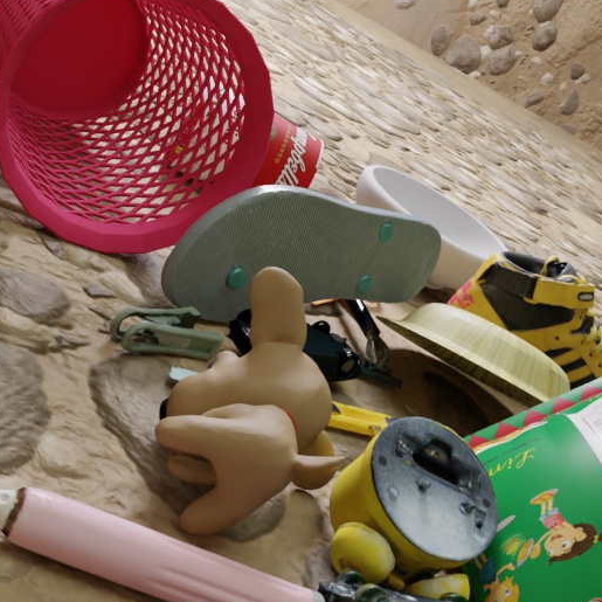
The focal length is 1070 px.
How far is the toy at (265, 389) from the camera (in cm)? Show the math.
Edges: (258, 271), (314, 489)
True size across the line of sight: about 11.4 cm
Size in pixels = sqrt((314 - 258)^2 + (489 - 271)^2) = 225 px
Depth = focal length * true size / size in pixels = 1070 * 11.4 / 225 = 54.2 cm
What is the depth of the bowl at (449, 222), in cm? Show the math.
Edges: (368, 164), (466, 281)
True size across the line of sight: about 15.3 cm
Size in pixels = sqrt((466 - 368)^2 + (281 - 164)^2) = 153 px
Depth = focal length * true size / size in pixels = 1070 * 15.3 / 153 = 107.0 cm
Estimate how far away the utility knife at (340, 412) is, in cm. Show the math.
Edges: (168, 373), (382, 428)
True size across the line of sight: about 14.0 cm
Size in pixels = sqrt((382 - 168)^2 + (428 - 373)^2) = 221 px
Depth = focal length * true size / size in pixels = 1070 * 14.0 / 221 = 67.8 cm
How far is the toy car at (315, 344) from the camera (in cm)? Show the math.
Edges: (229, 323), (361, 364)
True size across the line of sight: about 9.3 cm
Size in pixels = sqrt((361 - 229)^2 + (364 - 323)^2) = 138 px
Depth = focal length * true size / size in pixels = 1070 * 9.3 / 138 = 72.1 cm
